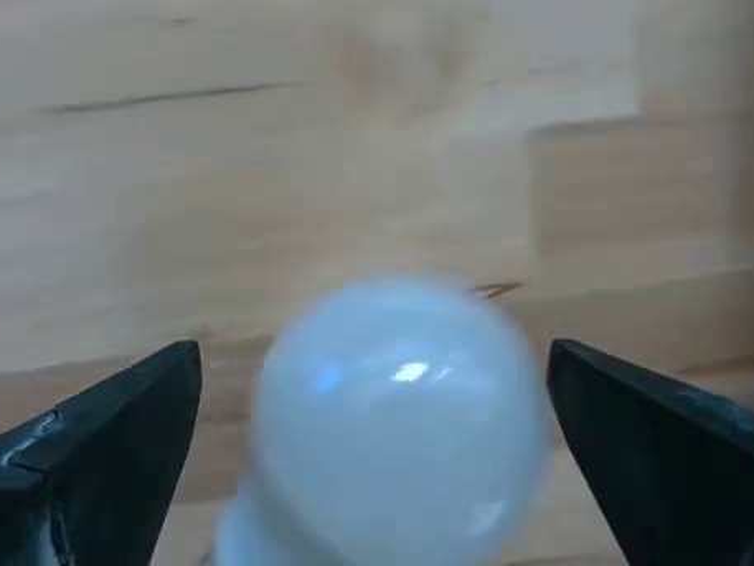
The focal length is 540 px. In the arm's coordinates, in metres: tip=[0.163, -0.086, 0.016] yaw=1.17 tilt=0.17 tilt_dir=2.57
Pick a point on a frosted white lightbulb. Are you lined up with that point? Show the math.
Frosted white lightbulb: at (396, 418)
Going straight down, the gripper lands at: (364, 324)
Gap right in the image ≈ 0.008 m
Gap up in the image ≈ -0.022 m
Image right, in the arm's axes = (cos(yaw), sin(yaw)) = (cos(1.17), sin(1.17)) = (0.390, 0.921)
Image up, in the arm's axes = (-sin(yaw), cos(yaw)) = (-0.921, 0.390)
Move = gap right * image right + gap up * image up = 0.008 * (0.390, 0.921) + (-0.022) * (-0.921, 0.390) = (0.023, -0.001) m
Target = tip + move = (0.163, -0.086) + (0.023, -0.001) = (0.186, -0.087) m
Length of the move = sqrt(0.023^2 + (-0.001)^2) = 0.023 m
Lined up (within 0.02 m)? 0.023 >= 0.02, so no
